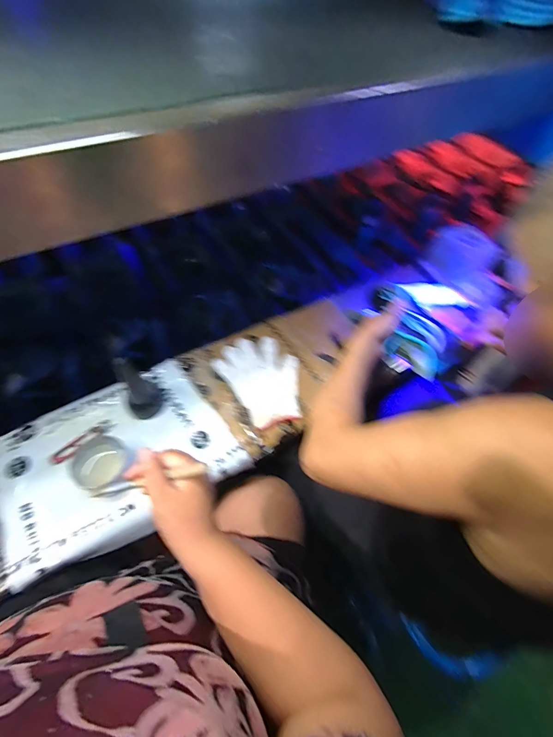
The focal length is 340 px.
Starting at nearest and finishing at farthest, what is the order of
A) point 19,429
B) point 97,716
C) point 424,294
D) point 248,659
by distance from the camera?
point 97,716
point 248,659
point 19,429
point 424,294

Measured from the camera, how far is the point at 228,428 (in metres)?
0.618

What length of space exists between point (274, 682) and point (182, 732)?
125 millimetres

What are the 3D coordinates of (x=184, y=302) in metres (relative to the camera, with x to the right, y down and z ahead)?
(-0.207, -0.149, 0.765)

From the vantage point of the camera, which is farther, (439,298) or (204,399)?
(439,298)

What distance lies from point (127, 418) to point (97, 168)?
16.16 inches

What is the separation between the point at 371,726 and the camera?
10.47 inches

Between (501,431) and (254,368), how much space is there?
438 millimetres

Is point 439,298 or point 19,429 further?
point 439,298

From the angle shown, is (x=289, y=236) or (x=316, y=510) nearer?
(x=316, y=510)

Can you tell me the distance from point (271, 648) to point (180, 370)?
475 millimetres

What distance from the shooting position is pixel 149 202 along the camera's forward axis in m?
0.392

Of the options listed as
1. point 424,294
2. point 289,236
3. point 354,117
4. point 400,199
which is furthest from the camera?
point 400,199

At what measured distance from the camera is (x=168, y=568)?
1.731 ft

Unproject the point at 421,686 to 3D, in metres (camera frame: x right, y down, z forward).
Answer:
(0.392, 0.862, 0.923)

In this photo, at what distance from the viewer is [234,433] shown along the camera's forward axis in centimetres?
61.2

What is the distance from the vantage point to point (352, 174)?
1.192 m

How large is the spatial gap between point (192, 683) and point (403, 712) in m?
1.053

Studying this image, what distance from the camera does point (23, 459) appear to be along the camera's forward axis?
0.558 meters

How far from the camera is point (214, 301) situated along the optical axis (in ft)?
2.618

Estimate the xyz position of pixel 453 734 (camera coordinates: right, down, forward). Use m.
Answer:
(0.450, 0.927, 0.863)

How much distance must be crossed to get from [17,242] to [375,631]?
1.297m

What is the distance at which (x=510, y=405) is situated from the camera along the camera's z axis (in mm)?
339
